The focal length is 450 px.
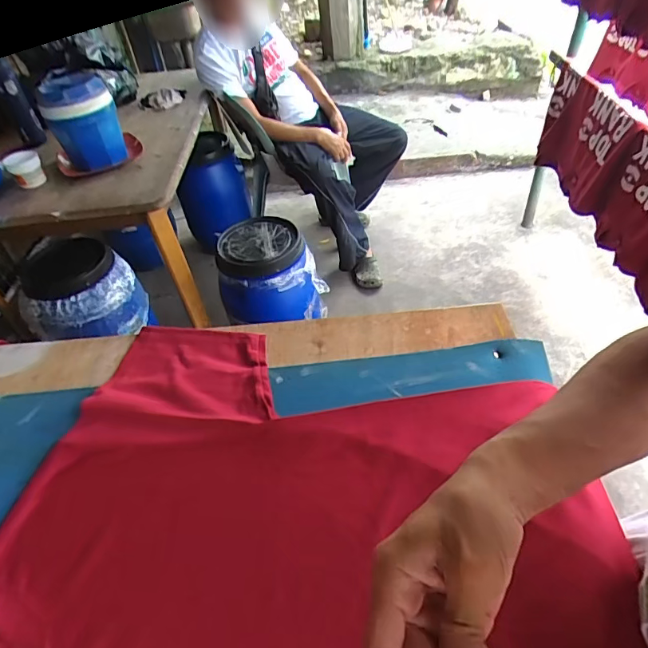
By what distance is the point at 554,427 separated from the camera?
303mm

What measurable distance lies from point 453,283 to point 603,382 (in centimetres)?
159.1

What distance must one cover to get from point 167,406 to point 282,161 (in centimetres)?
135.0

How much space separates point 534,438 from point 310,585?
0.746 feet

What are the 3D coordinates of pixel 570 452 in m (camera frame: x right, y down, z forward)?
(0.165, 0.085, 0.299)

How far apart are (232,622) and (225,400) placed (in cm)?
22.1

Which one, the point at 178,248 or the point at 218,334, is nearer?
the point at 218,334

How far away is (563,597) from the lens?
357 mm

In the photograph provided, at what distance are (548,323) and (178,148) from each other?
139.9 cm

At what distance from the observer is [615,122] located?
134.9 centimetres

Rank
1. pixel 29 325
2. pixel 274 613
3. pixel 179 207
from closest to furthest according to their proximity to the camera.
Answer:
1. pixel 274 613
2. pixel 29 325
3. pixel 179 207

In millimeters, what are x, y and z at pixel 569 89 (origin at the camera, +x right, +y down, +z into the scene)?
(852, -814, 1561)

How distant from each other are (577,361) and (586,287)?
0.398 m

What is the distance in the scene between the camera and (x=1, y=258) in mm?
1592

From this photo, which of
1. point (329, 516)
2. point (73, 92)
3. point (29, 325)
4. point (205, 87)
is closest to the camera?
point (329, 516)

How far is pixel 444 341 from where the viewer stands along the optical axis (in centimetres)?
56.1

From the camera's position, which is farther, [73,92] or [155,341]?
[73,92]

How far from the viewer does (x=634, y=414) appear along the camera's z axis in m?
0.315

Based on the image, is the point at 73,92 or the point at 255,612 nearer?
the point at 255,612

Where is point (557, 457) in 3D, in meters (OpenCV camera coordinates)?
(0.154, 0.088, 0.296)

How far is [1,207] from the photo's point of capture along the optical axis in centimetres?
118.2

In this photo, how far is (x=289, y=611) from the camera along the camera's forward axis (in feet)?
1.220

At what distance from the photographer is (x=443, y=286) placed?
73.35 inches
